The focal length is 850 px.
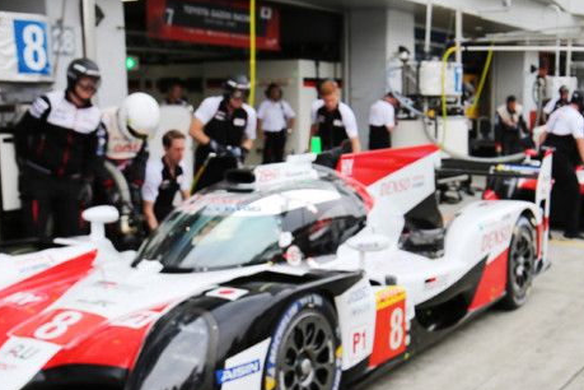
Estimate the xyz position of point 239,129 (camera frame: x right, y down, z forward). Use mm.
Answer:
(-510, -656, 8903)

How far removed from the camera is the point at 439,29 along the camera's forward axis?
20.6 meters

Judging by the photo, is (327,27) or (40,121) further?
(327,27)

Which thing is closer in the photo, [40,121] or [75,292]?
[75,292]

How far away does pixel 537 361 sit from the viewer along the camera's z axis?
518 centimetres

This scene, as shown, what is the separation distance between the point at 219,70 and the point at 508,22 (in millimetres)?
7730

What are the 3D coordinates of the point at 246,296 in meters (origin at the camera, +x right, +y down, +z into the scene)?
(-0.19, 0.44, 3.73)

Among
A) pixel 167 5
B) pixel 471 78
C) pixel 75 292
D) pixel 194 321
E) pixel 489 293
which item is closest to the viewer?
pixel 194 321

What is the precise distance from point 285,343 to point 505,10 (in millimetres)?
17221

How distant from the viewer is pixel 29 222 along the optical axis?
22.4 feet

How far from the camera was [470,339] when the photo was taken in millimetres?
5701

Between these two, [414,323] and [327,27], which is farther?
[327,27]

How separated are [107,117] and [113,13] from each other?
10.3 feet

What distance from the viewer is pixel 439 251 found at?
18.9ft

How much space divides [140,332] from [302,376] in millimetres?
777

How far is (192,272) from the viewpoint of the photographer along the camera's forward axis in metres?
4.40

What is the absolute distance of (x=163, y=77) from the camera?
18.2 m

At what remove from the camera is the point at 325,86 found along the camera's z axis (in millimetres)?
10903

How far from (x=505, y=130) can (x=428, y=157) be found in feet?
31.7

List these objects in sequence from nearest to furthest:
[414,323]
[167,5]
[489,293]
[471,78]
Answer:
[414,323], [489,293], [167,5], [471,78]

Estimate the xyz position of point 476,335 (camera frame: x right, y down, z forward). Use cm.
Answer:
(129, 99, 579)

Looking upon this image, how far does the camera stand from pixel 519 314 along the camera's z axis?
6.39 m

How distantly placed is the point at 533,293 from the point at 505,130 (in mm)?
8658
